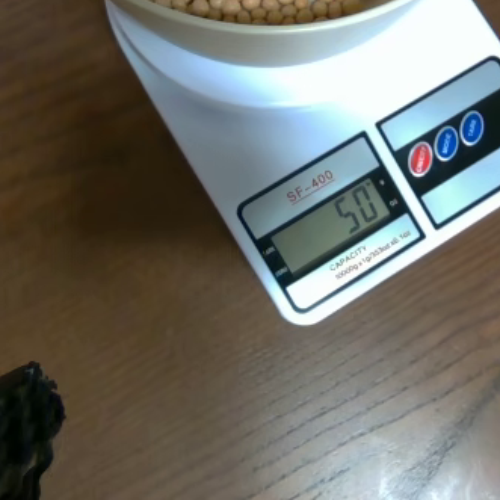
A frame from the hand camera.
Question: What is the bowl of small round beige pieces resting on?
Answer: A white digital scale

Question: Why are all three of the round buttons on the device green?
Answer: They aren't green; one is red and the other two are blue.

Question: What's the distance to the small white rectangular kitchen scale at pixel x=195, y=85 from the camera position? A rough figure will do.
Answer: about 202 mm

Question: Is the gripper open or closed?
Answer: It looks open, though only one dark finger is visible

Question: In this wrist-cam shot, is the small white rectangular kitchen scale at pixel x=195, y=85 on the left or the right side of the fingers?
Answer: left

